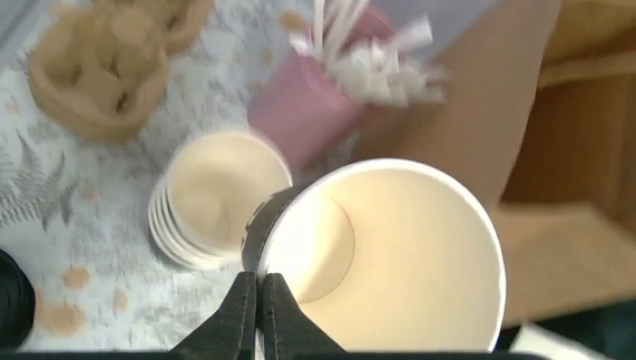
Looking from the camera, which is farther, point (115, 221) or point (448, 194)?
point (115, 221)

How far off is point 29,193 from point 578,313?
527 millimetres

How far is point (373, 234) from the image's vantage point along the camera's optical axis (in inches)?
8.29

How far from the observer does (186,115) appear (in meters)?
0.514

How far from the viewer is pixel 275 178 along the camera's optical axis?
0.340 meters

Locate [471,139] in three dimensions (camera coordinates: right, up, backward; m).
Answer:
(0.096, 0.025, -0.315)

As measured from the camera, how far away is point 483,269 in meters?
0.168

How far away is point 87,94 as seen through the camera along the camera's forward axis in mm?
430

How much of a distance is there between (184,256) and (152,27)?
0.232m

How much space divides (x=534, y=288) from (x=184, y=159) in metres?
0.240

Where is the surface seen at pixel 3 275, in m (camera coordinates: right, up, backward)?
(-0.248, -0.075, -0.349)

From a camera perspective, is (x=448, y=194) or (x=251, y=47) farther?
(x=251, y=47)

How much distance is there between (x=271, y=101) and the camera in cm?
49.4

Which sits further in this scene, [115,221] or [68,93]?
[115,221]

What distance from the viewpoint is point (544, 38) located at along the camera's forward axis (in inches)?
11.77

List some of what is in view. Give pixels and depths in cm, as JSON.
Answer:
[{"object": "brown paper bag", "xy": [598, 144], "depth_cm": 37.6}]

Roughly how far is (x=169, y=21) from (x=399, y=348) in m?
0.430

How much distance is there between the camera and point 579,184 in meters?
0.368
